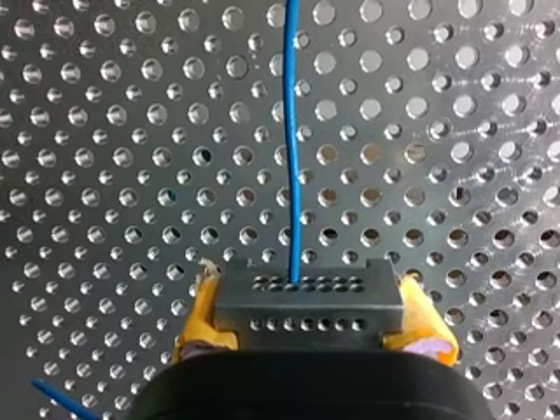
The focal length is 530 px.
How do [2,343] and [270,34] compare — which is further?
[2,343]

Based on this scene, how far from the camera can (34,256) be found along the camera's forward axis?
11.25 inches

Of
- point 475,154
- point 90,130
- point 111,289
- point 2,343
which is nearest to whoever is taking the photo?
point 475,154

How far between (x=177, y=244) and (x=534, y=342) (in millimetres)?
182

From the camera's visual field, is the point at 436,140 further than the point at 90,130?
No

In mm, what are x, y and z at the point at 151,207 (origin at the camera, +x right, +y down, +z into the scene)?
(-64, -1, 266)

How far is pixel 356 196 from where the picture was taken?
0.246 m

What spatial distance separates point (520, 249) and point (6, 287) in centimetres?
26.7

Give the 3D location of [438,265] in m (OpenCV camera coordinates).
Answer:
(0.076, 0.026, 0.248)

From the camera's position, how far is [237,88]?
0.797 ft

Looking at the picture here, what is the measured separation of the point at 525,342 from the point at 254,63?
0.184 m

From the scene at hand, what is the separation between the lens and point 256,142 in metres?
0.248

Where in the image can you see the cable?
[293,158]

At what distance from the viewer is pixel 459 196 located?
24.0cm

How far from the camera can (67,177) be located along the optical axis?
271 millimetres

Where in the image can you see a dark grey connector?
(308, 303)

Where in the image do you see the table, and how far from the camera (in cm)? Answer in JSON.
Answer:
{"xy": [494, 175], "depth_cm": 23.3}

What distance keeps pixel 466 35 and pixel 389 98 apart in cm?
4.0

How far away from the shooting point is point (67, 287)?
0.287m

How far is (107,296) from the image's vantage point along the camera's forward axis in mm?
285
